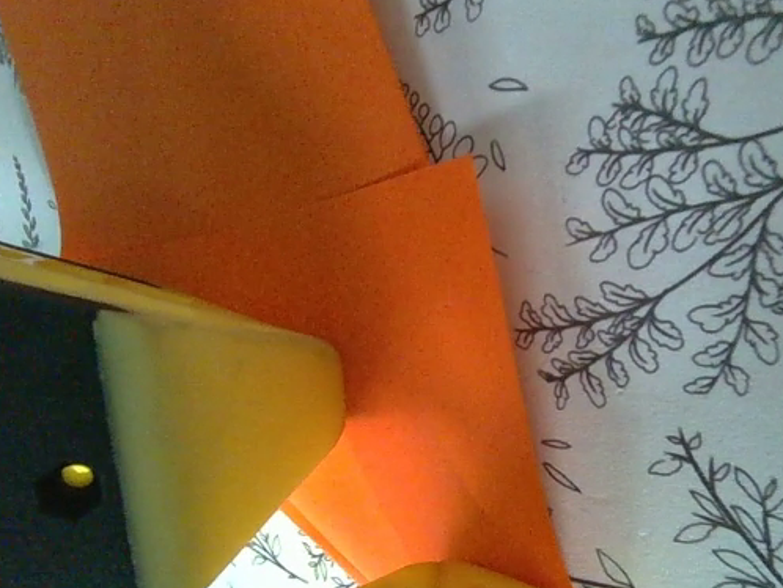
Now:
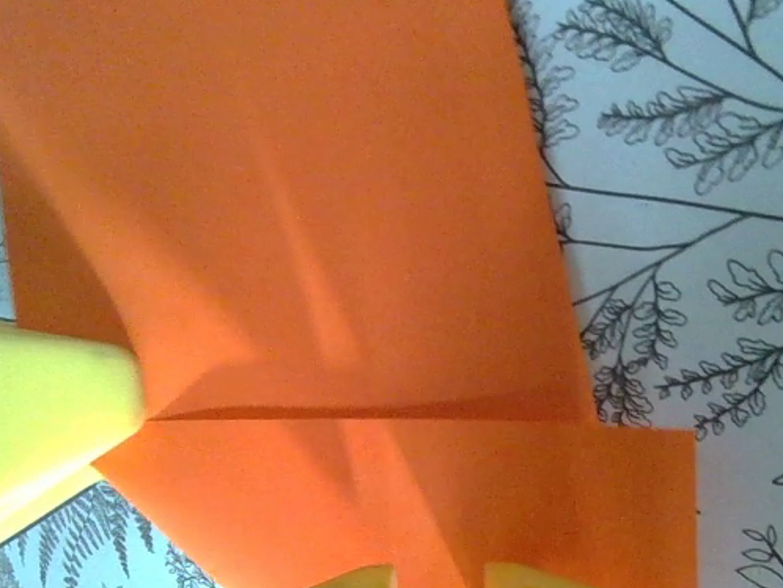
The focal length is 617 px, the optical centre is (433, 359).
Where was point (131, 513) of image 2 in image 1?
hidden
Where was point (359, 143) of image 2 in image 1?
out of view
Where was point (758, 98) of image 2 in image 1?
out of view
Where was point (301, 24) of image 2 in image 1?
out of view
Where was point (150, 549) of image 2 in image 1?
hidden
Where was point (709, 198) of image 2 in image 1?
out of view
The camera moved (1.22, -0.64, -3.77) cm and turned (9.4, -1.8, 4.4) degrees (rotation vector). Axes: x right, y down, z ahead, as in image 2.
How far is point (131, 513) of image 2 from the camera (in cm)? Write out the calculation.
Same point in image 1: hidden, so can't triangulate
Estimated depth ≈ 18.6 cm
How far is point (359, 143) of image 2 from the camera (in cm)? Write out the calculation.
Same point in image 1: out of view, so can't triangulate
Estimated depth ≈ 11.3 cm
